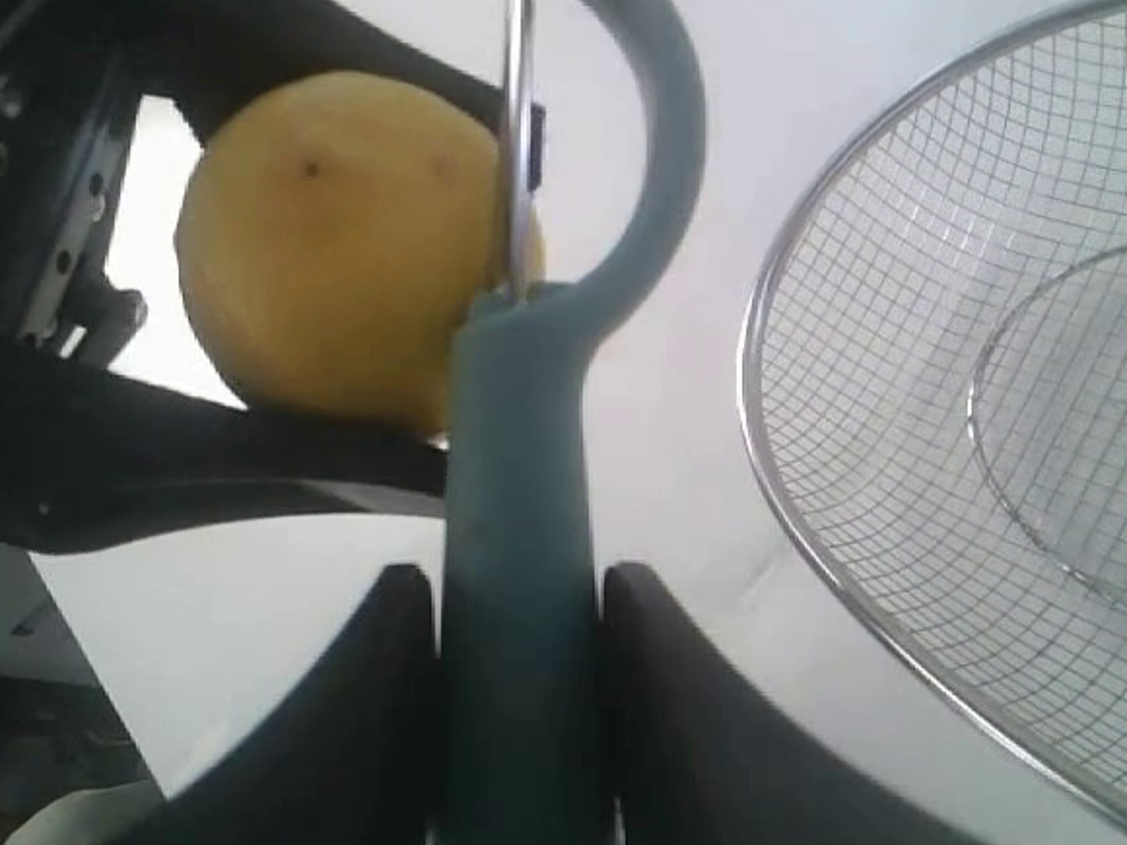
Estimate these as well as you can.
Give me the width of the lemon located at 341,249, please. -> 4.3 centimeters
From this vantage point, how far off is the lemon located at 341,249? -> 12.3 centimeters
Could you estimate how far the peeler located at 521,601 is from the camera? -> 10.1 centimeters
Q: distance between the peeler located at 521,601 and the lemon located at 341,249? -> 5.1 centimeters
